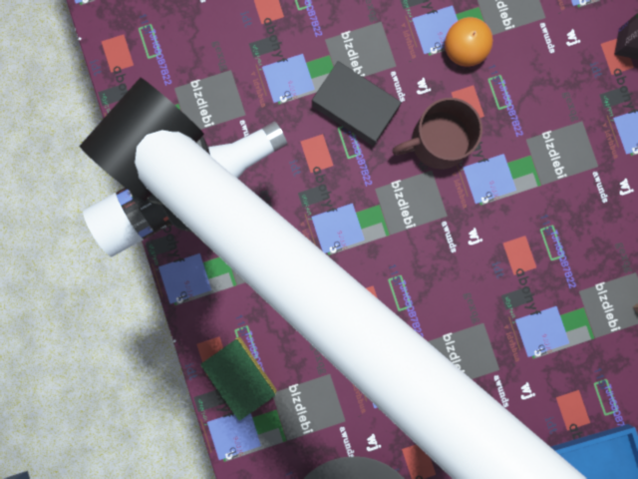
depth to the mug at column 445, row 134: 101 centimetres
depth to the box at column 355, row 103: 98 centimetres
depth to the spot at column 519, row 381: 99 centimetres
